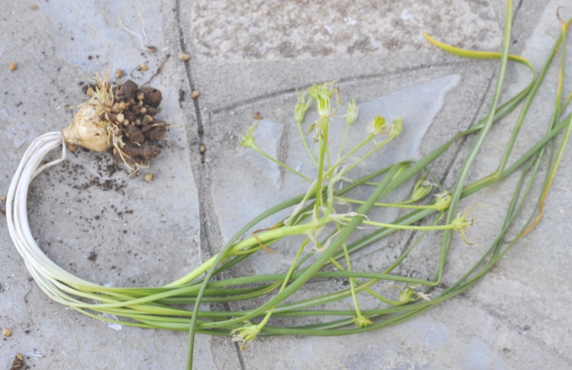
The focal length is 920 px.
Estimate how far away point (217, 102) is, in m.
0.512
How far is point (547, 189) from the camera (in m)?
0.489
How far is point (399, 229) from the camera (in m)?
0.495
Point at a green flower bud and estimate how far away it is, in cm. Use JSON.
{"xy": [463, 223], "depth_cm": 43.1}
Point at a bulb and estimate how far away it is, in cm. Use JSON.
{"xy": [89, 130], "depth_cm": 48.6}
